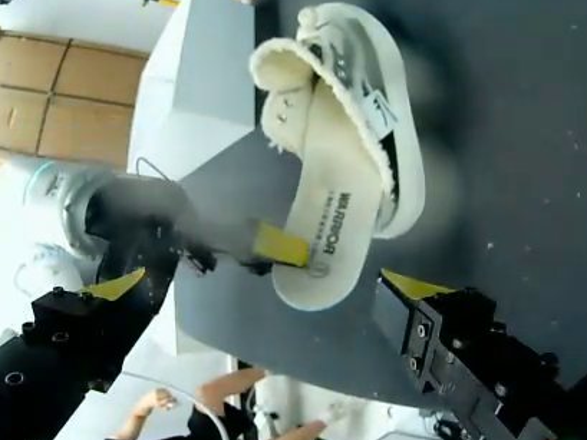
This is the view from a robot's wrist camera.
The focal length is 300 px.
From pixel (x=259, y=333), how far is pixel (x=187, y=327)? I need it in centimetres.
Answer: 31
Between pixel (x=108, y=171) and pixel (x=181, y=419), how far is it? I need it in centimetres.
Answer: 181
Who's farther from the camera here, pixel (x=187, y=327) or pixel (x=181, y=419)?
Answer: pixel (x=181, y=419)
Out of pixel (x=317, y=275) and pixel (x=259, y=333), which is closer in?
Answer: pixel (x=317, y=275)
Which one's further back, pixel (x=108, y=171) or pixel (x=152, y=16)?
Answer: pixel (x=152, y=16)
